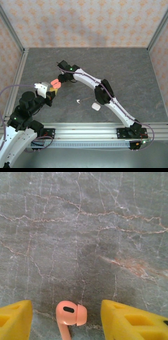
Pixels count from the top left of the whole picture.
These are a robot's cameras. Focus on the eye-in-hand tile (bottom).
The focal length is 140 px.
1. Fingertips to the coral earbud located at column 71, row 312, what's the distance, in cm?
0.7cm
